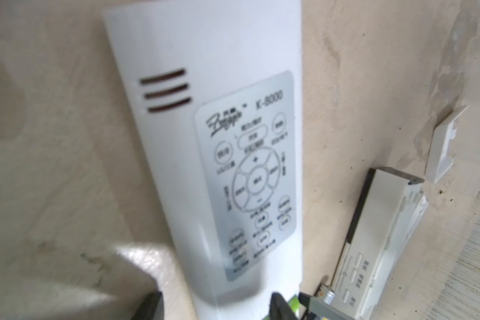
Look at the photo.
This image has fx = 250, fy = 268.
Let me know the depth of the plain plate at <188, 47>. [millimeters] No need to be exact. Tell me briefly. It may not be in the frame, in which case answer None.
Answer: None
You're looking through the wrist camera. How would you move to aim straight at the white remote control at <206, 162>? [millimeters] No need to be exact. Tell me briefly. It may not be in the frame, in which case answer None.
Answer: The offset is 1 millimetre left and 57 millimetres up.
